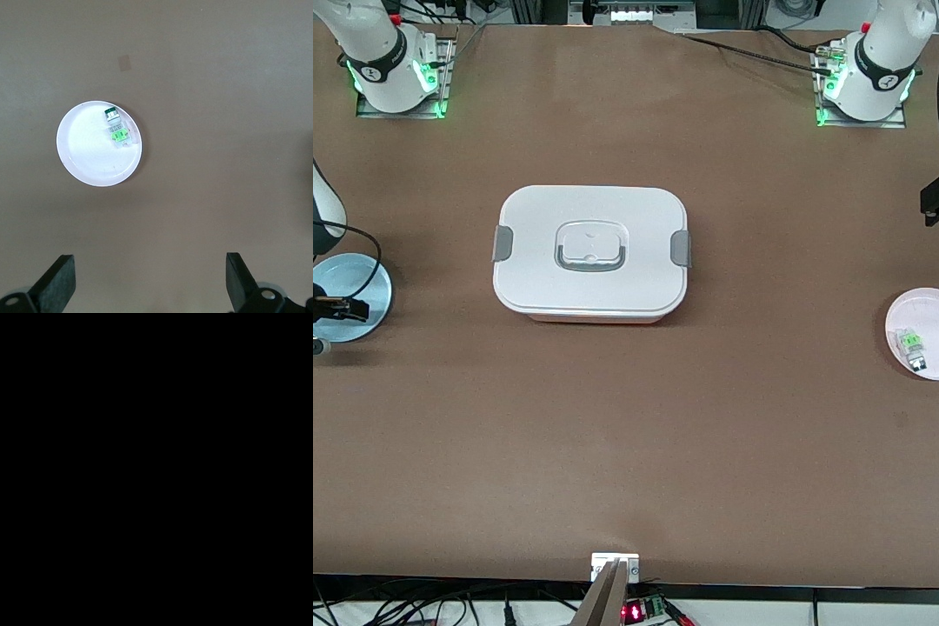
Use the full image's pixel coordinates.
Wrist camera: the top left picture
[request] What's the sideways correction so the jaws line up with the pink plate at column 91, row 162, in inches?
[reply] Just about 6.4 inches left.
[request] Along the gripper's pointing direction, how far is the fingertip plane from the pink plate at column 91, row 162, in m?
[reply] About 0.415 meters along the axis.
